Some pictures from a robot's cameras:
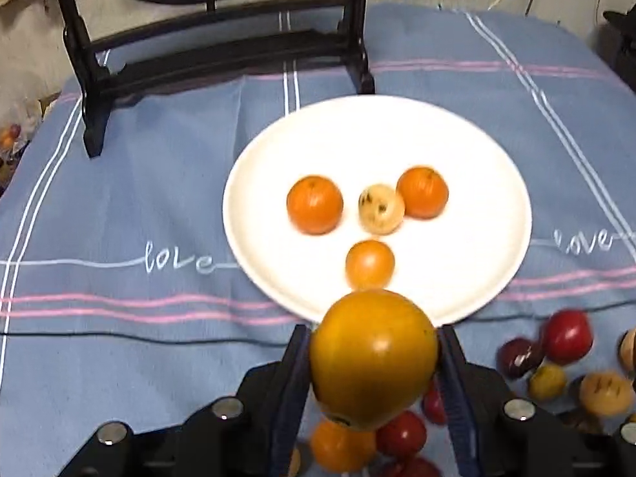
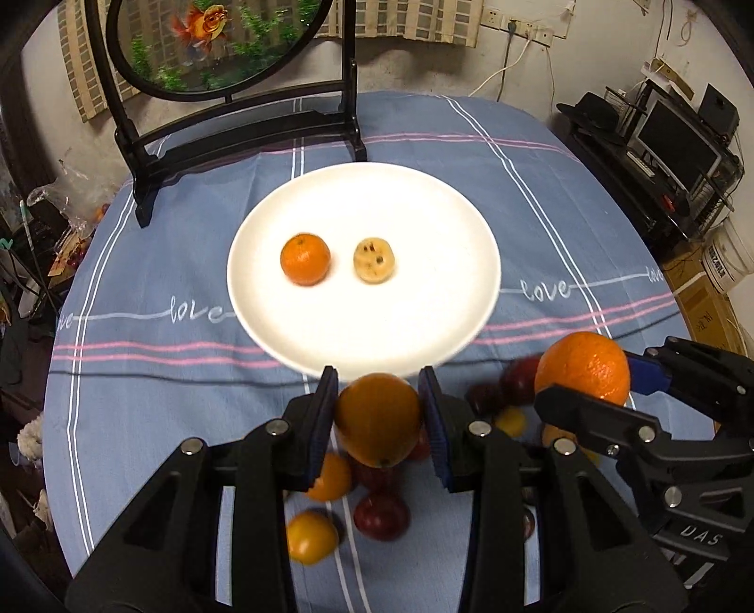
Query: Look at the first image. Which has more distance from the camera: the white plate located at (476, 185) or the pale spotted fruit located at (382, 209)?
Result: the white plate
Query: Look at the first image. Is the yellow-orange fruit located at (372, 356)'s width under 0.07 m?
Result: yep
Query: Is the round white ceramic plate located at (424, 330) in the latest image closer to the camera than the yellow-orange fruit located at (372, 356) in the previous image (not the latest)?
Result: nope
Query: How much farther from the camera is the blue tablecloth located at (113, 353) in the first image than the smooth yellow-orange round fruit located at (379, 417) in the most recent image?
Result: 0.147 m
